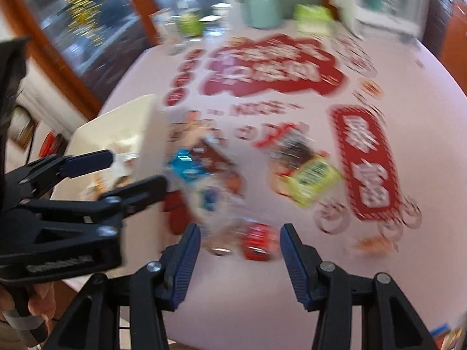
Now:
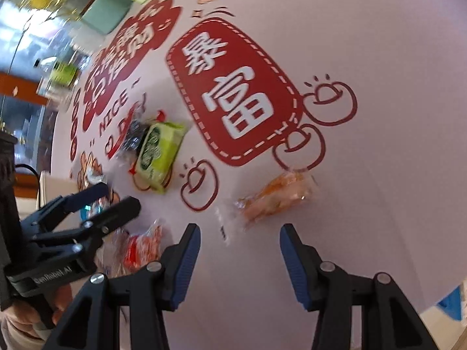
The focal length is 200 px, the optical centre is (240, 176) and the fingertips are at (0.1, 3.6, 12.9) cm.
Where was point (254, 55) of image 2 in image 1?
[389, 164]
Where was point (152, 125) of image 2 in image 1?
[319, 159]
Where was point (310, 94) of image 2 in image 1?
[405, 205]
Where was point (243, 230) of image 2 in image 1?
[356, 257]
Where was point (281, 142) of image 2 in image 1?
[385, 221]
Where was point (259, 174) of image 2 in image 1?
[369, 230]
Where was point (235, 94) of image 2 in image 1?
[373, 180]
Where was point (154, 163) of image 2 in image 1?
[313, 186]
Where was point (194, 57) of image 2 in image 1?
[354, 133]
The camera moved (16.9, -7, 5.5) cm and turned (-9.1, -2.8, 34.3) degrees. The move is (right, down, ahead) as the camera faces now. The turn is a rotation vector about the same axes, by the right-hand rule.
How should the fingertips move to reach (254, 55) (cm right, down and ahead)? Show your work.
Match in image 1: (389, 164)
Lens distortion: too large to triangulate
Estimated depth ≈ 16.7 cm
Right of the camera ≈ 1.4 cm
Down from the camera ≈ -11.7 cm
From the fingertips = (right, down, depth) − fingertips = (1.4, -11.7, 16.7) − (0.1, 3.6, 12.9) = (1.3, -15.3, 3.8) cm
If I closed now, would that point be between the fingertips? no
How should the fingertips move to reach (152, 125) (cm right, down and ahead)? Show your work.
Match in image 1: (319, 159)
Lens distortion: too large to triangulate
Estimated depth ≈ 18.8 cm
Right of the camera ≈ -9.0 cm
Down from the camera ≈ -5.2 cm
From the fingertips = (right, down, depth) − fingertips = (-9.0, -5.2, 18.8) − (0.1, 3.6, 12.9) = (-9.1, -8.8, 5.9) cm
If I closed now, would that point be between the fingertips? no
